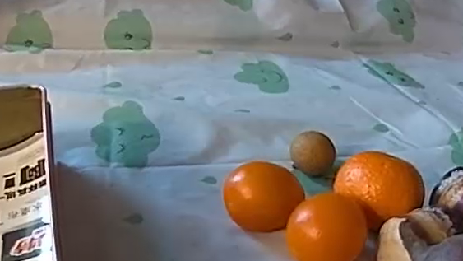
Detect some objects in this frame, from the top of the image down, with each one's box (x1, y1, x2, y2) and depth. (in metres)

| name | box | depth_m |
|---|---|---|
| small brown round fruit | [289, 130, 336, 177] | 0.274 |
| orange fruit | [333, 151, 424, 231] | 0.218 |
| orange fruit | [222, 161, 304, 232] | 0.229 |

